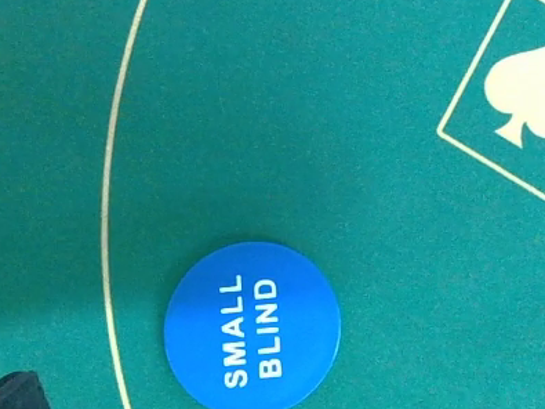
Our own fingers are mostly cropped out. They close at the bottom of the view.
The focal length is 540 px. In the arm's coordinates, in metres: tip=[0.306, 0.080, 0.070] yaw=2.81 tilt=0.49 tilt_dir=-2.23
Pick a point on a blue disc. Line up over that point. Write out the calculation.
Blue disc: pixel (251, 319)
Going straight down, the gripper lands at: (266, 340)
Error right in the picture ≈ -0.004 m
Error up in the picture ≈ 0.005 m
Picture right, in the arm's axes = (cos(yaw), sin(yaw)) = (cos(2.81), sin(2.81)) = (-0.946, 0.326)
Picture up, in the arm's axes = (-sin(yaw), cos(yaw)) = (-0.326, -0.946)
Move = error right · picture right + error up · picture up = -0.004 · (-0.946, 0.326) + 0.005 · (-0.326, -0.946) = (0.002, -0.006) m
New position = tip + move = (0.306, 0.080) + (0.002, -0.006) = (0.308, 0.074) m
Distance to move = √(0.002² + (-0.006)²) = 0.006 m
Lined up already (within 0.02 m)? 0.006 < 0.02, so yes
